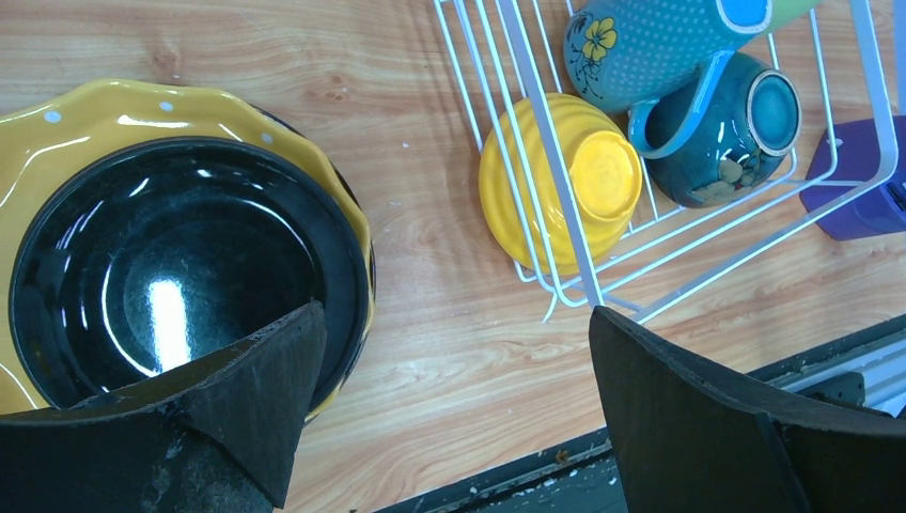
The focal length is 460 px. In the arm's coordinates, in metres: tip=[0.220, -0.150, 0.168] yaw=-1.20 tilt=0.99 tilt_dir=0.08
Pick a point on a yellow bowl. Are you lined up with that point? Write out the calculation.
Yellow bowl: at (598, 154)
Where the gripper would land if lowered straight down: (372, 299)
Error right in the picture ≈ 0.127 m
Error up in the picture ≈ 0.088 m
Picture right, in the arm's axes = (cos(yaw), sin(yaw)) = (cos(-1.20), sin(-1.20)) = (0.362, -0.932)
Picture up, in the arm's axes = (-sin(yaw), cos(yaw)) = (0.932, 0.362)
Move = error right * picture right + error up * picture up = 0.127 * (0.362, -0.932) + 0.088 * (0.932, 0.362) = (0.128, -0.087) m
Target = tip + move = (0.220, -0.150) + (0.128, -0.087) = (0.348, -0.237) m
Distance to move = sqrt(0.128^2 + (-0.087)^2) = 0.155 m
Lined up (within 0.02 m)? 0.155 >= 0.02, so no
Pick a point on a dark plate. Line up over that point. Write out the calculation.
Dark plate: at (190, 239)
Where the gripper would land if lowered straight down: (372, 299)
Error right in the picture ≈ -0.090 m
Error up in the picture ≈ 0.030 m
Picture right, in the arm's axes = (cos(yaw), sin(yaw)) = (cos(-1.20), sin(-1.20)) = (0.362, -0.932)
Picture up, in the arm's axes = (-sin(yaw), cos(yaw)) = (0.932, 0.362)
Move = error right * picture right + error up * picture up = -0.090 * (0.362, -0.932) + 0.030 * (0.932, 0.362) = (-0.005, 0.095) m
Target = tip + move = (0.220, -0.150) + (-0.005, 0.095) = (0.215, -0.055) m
Distance to move = sqrt((-0.005)^2 + 0.095^2) = 0.095 m
Lined up before the move (within 0.02 m)? 0.095 >= 0.02, so no
